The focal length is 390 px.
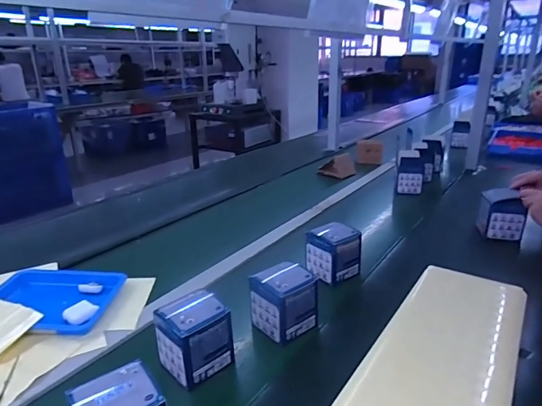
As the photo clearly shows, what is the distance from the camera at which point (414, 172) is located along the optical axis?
130.5cm

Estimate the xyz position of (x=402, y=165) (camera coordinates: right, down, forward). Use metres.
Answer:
(0.427, -0.123, 1.281)

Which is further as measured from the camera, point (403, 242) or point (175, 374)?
point (403, 242)

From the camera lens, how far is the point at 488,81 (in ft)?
4.755

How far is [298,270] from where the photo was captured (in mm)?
651

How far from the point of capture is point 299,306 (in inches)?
24.32

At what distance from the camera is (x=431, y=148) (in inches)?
56.37

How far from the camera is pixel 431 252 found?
3.149 ft

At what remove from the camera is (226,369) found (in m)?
0.581

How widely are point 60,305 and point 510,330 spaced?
78.6cm

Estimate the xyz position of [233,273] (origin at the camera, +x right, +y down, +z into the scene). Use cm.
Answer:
(-8.3, 15.3, 86.0)

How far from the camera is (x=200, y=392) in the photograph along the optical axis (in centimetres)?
55.3

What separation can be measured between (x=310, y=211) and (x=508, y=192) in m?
0.520

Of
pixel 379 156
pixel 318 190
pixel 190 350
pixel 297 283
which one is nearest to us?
pixel 190 350

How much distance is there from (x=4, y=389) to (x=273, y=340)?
0.380m

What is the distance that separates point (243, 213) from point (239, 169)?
1.515 metres

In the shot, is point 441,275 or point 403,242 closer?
point 441,275

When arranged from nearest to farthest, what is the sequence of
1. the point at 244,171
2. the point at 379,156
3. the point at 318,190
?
1. the point at 318,190
2. the point at 379,156
3. the point at 244,171

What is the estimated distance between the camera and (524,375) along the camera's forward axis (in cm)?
54.6

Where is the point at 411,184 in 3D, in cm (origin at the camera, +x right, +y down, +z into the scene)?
(45.7, -6.2, 128.7)

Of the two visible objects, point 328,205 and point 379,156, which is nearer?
point 328,205

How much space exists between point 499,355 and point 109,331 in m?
0.627

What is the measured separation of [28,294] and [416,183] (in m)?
1.099
